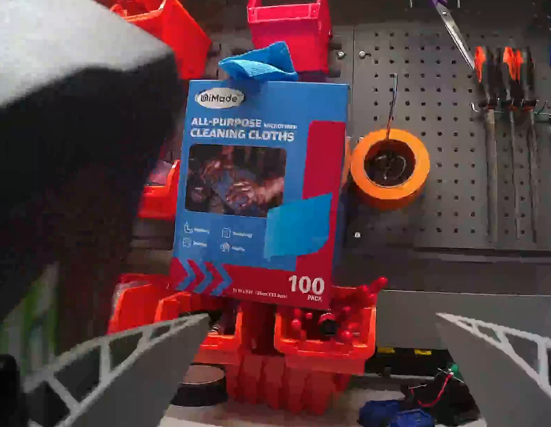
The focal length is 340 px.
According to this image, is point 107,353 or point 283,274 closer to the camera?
point 107,353

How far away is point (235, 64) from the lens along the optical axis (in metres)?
0.358

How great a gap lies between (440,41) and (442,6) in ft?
0.282

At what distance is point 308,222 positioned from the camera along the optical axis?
350mm

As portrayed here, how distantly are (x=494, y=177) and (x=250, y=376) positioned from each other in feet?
1.440

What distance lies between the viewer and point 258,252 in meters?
0.361

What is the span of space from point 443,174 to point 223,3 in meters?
0.514

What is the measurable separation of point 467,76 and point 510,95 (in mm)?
78

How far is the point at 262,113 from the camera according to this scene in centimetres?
36.8

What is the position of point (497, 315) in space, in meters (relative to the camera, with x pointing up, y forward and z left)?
(-0.142, 0.423, -0.308)

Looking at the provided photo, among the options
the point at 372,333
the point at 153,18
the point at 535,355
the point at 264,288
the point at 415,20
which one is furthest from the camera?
the point at 415,20

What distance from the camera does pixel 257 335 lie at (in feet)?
1.317

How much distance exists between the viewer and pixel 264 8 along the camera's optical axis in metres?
0.458

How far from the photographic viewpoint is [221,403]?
0.442 m

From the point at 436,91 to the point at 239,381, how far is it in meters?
0.524

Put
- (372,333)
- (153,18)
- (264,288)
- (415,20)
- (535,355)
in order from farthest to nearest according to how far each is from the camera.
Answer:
(415,20) > (153,18) > (264,288) > (372,333) > (535,355)

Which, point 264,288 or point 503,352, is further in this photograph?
point 264,288

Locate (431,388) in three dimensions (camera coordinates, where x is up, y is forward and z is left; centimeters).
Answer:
(-22.8, 39.8, -19.7)

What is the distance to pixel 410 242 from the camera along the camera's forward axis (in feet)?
1.632

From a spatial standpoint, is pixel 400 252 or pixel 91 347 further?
pixel 400 252

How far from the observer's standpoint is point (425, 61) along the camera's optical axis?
52.4 centimetres

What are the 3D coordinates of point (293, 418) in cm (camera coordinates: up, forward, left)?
(-25.4, 40.0, -1.8)

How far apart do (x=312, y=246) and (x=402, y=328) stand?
220 mm
